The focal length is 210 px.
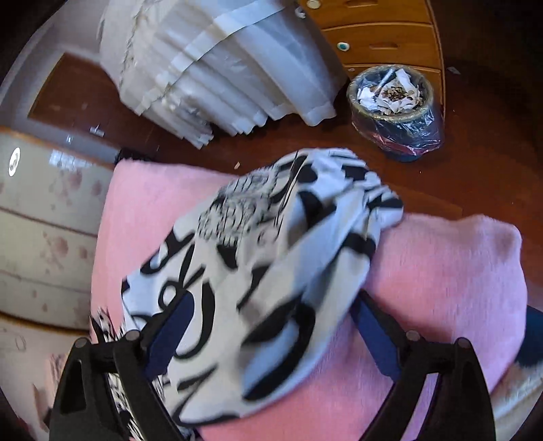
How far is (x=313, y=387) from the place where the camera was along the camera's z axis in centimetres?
9.7

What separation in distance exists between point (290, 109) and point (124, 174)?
26.91 inches

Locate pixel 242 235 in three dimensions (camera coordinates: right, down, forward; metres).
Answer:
(-0.023, 0.002, 0.154)

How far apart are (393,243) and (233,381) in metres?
0.12

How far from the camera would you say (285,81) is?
1.726 ft

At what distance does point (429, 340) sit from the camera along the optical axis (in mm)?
72

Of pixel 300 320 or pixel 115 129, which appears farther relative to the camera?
pixel 115 129

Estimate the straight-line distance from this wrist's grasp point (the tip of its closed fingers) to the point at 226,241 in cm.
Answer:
5.9

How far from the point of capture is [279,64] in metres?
0.47

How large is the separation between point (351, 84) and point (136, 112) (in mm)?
1614

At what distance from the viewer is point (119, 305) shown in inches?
15.22

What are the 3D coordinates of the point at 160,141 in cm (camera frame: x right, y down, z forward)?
(-134.0, -109.3, 203.8)

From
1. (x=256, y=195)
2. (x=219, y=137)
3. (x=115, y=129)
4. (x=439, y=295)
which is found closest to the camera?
(x=439, y=295)

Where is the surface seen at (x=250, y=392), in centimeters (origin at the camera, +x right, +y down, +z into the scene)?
(-1.2, 8.5, 8.7)

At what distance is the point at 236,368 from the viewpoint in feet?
0.31

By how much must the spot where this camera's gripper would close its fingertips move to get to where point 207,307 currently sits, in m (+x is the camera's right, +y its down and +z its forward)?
(-0.053, 0.024, 0.025)

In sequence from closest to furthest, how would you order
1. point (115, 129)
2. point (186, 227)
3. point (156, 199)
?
1. point (186, 227)
2. point (156, 199)
3. point (115, 129)

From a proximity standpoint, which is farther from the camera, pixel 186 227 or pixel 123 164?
pixel 123 164

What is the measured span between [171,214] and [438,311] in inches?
11.17

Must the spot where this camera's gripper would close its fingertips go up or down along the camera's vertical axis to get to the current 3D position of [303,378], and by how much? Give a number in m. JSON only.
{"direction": "down", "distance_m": 0.039}

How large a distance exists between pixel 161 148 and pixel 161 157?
6.98 inches

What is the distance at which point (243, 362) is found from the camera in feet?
0.30

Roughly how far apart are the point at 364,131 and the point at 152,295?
0.58 m

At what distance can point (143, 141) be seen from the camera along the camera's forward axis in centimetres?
202.9

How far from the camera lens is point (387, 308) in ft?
0.30

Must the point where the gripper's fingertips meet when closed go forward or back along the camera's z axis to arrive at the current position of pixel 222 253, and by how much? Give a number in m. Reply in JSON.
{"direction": "forward", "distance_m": 0.033}
